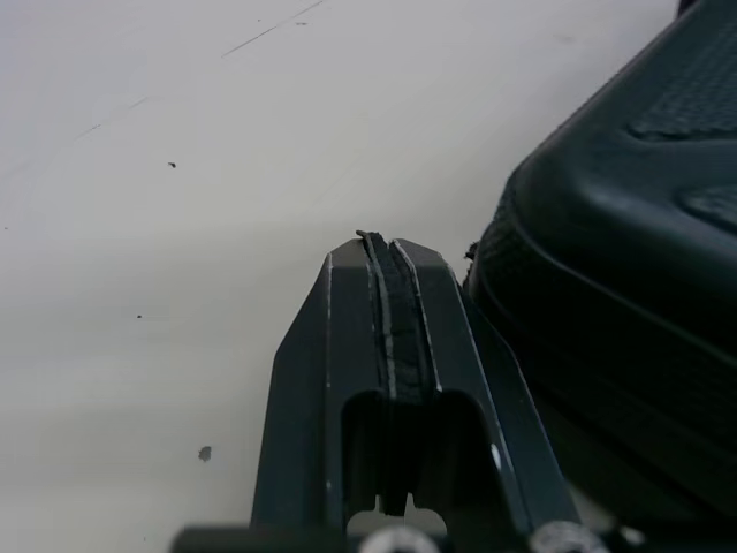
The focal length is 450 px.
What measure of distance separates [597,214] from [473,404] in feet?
0.10

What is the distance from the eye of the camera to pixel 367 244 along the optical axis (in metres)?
0.08

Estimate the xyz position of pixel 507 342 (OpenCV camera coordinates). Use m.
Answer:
(0.022, 0.011, 0.072)

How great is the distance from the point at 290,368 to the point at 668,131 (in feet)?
0.21

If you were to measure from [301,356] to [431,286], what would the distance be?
0.075 feet

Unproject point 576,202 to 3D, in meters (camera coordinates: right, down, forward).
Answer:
(0.029, -0.010, 0.063)

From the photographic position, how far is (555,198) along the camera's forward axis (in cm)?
6.4

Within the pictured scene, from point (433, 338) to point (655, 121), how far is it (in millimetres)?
49

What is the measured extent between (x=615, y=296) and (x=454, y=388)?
0.03 meters

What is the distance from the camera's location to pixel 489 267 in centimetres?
6.9

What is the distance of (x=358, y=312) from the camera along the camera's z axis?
2.53 inches

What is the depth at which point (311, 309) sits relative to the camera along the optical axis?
2.62 inches

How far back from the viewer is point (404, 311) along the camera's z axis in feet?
0.22

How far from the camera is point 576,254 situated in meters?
0.06

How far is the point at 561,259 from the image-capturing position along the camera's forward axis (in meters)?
0.06

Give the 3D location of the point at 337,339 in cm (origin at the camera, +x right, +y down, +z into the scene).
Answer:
(-0.4, 0.8, 6.0)

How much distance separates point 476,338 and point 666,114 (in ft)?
0.15

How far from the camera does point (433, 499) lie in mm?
64
